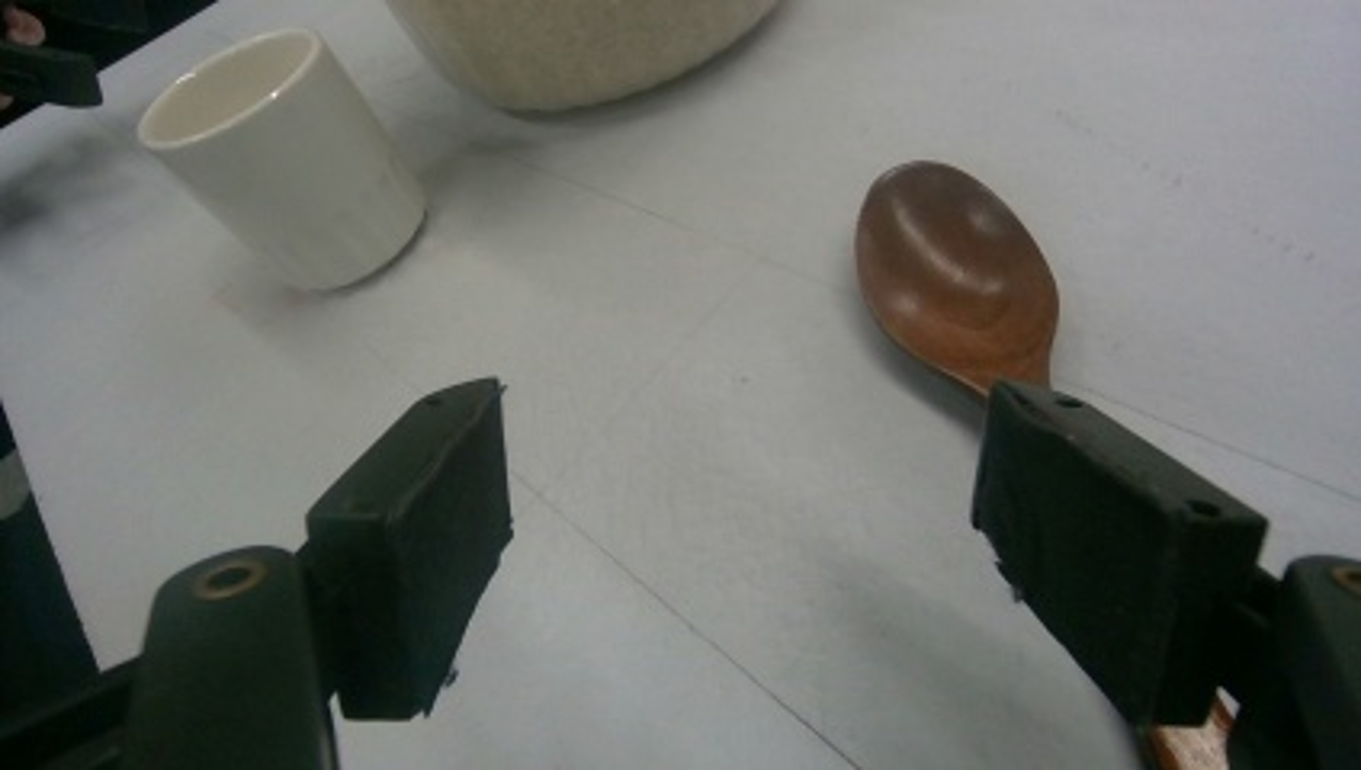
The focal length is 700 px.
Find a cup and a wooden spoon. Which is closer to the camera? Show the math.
Cup: at (261, 126), depth ~ 20.2 cm
Wooden spoon: at (958, 280), depth ~ 16.0 cm
Compare the depths: 16.0 < 20.2
Answer: wooden spoon
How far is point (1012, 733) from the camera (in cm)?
12.0
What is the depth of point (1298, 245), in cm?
16.0
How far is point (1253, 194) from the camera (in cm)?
17.2
